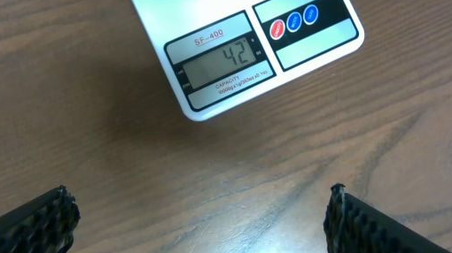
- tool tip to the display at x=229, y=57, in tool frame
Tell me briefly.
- Go 20mm right, 11mm up and 136mm forward.
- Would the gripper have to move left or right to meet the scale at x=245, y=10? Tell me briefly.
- Right, judging by the image.
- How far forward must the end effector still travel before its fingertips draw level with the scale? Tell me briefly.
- 155mm in the pointing direction.
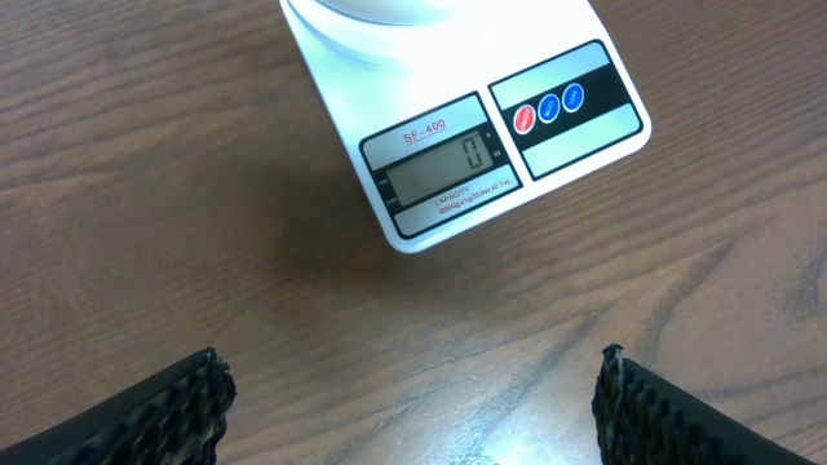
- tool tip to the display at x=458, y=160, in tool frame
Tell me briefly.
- Go 21mm right, 11mm up and 136mm forward.
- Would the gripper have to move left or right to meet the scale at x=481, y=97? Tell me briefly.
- Right, judging by the image.
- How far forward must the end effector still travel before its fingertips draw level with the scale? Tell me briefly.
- 154mm in the pointing direction.
